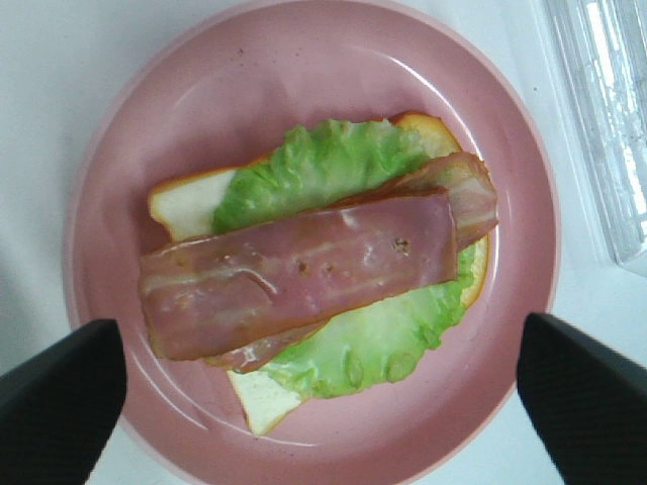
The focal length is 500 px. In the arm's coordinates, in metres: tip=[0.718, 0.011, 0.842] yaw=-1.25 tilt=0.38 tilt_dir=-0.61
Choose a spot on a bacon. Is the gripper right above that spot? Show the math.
Bacon: at (216, 293)
Going straight down, the gripper lands at: (260, 278)
Gap right in the image ~ -0.016 m
Gap up in the image ~ -0.005 m
Image right, in the arm's axes = (cos(yaw), sin(yaw)) = (cos(-1.25), sin(-1.25)) = (0.315, -0.949)
Image up, in the arm's axes = (-sin(yaw), cos(yaw)) = (0.949, 0.315)
Move = gap right * image right + gap up * image up = -0.016 * (0.315, -0.949) + (-0.005) * (0.949, 0.315) = (-0.010, 0.014) m
Target = tip + move = (0.718, 0.011) + (-0.010, 0.014) = (0.708, 0.025) m
Length of the move = sqrt((-0.010)**2 + 0.014**2) = 0.017 m
Lined up (within 0.02 m)? 0.017 < 0.02, so yes
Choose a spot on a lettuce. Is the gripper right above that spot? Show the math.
Lettuce: at (374, 344)
Going straight down, the gripper lands at: (260, 278)
Gap right in the image ~ 0.049 m
Gap up in the image ~ -0.033 m
Image right, in the arm's axes = (cos(yaw), sin(yaw)) = (cos(-1.25), sin(-1.25)) = (0.315, -0.949)
Image up, in the arm's axes = (-sin(yaw), cos(yaw)) = (0.949, 0.315)
Move = gap right * image right + gap up * image up = 0.049 * (0.315, -0.949) + (-0.033) * (0.949, 0.315) = (-0.016, -0.057) m
Target = tip + move = (0.718, 0.011) + (-0.016, -0.057) = (0.702, -0.046) m
Length of the move = sqrt((-0.016)**2 + (-0.057)**2) = 0.059 m
Lined up (within 0.02 m)? 0.059 >= 0.02, so no
